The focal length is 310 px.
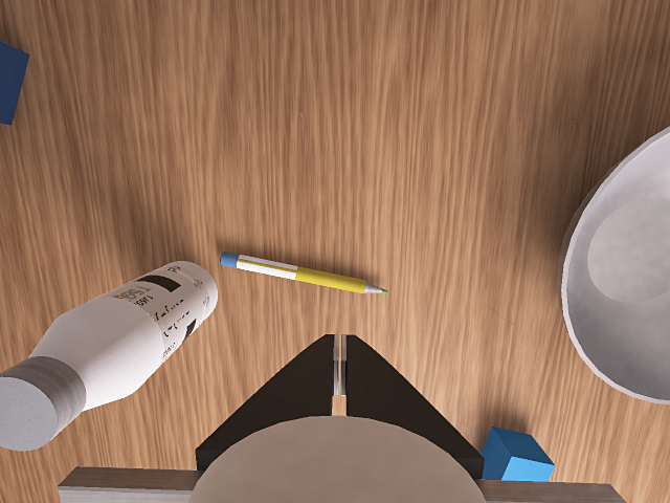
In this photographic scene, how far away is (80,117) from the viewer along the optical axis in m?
0.206

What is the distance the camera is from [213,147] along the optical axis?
0.210 metres

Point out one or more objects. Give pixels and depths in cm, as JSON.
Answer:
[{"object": "pen", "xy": [297, 272], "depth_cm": 21.8}, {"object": "bottle", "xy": [102, 351], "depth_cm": 12.9}, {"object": "block", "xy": [514, 457], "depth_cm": 22.8}]

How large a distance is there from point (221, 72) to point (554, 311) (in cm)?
29.4

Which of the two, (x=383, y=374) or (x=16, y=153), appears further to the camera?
(x=16, y=153)

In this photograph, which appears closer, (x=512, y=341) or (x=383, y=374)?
(x=383, y=374)

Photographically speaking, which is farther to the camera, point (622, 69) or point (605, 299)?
point (605, 299)

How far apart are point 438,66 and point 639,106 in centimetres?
13.8

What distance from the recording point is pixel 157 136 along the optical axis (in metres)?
0.208

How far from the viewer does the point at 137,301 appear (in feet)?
0.512

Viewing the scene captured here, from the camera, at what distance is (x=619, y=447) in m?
0.261

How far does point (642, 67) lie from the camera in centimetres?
20.0

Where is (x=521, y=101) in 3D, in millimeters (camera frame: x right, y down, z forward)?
(124, -100, 204)

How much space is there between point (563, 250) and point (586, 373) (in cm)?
13.5

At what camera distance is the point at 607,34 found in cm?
19.6

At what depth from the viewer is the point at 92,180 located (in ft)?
0.703

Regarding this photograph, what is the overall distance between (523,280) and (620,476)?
0.208 m

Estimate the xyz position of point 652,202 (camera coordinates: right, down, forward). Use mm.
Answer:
(222, -34, 214)
